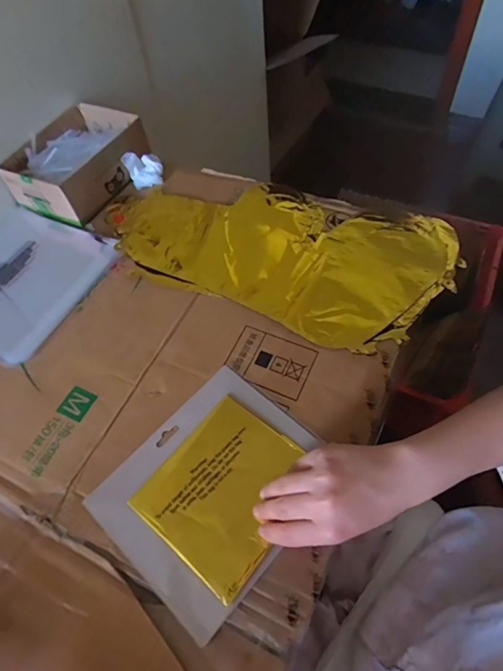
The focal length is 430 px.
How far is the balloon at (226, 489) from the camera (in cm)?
40.3
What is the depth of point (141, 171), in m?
0.625
